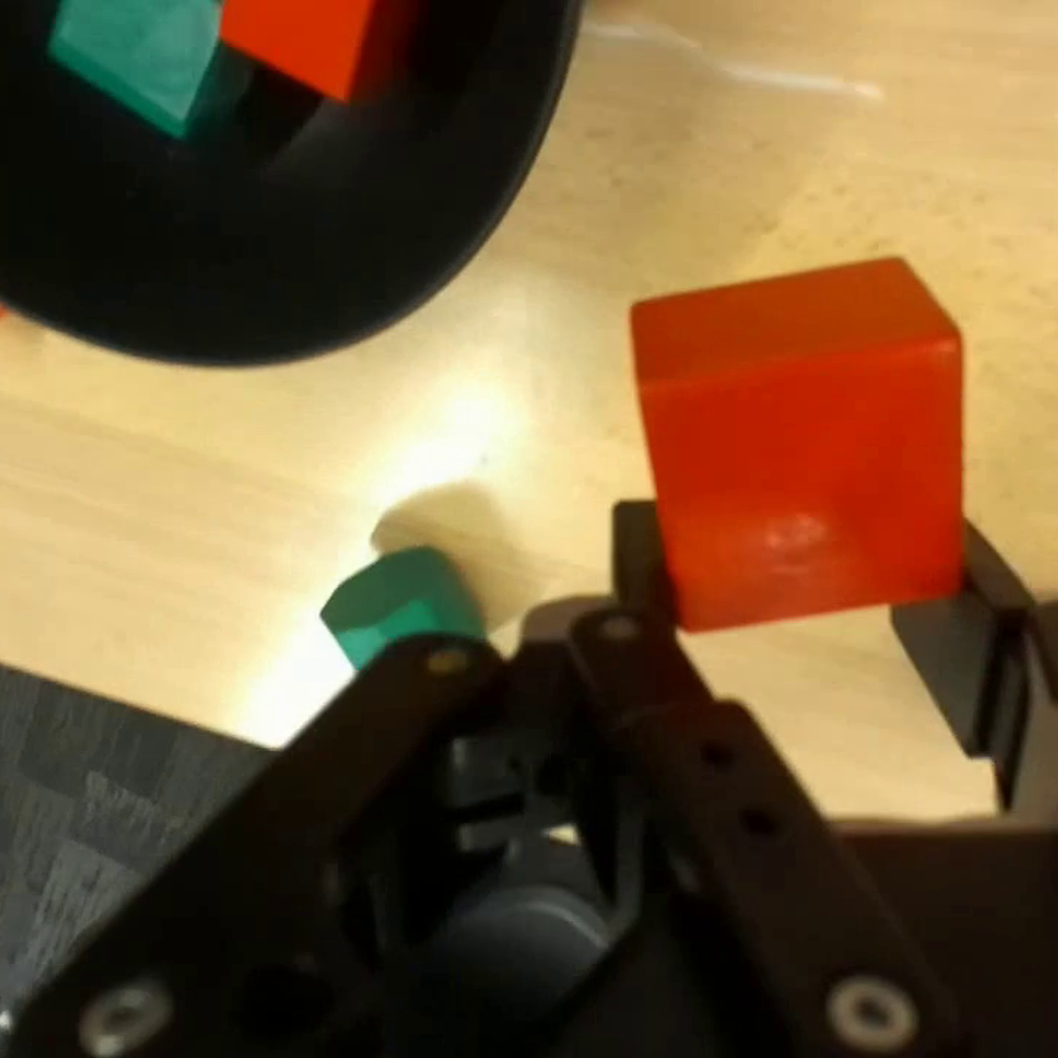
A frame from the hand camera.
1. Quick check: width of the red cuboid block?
Approx. 1.5 inches.
